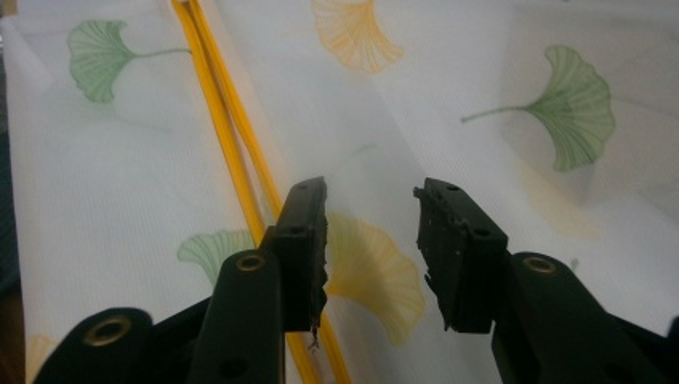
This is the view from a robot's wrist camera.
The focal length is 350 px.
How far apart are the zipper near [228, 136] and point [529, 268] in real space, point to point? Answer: 5.3 in
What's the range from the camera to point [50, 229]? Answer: 5.6 in
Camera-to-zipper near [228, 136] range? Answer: 6.3 in
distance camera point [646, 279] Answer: 5.6 in
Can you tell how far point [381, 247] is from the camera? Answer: 5.6 in
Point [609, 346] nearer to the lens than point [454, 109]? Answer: yep
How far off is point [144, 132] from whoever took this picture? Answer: 6.4 in
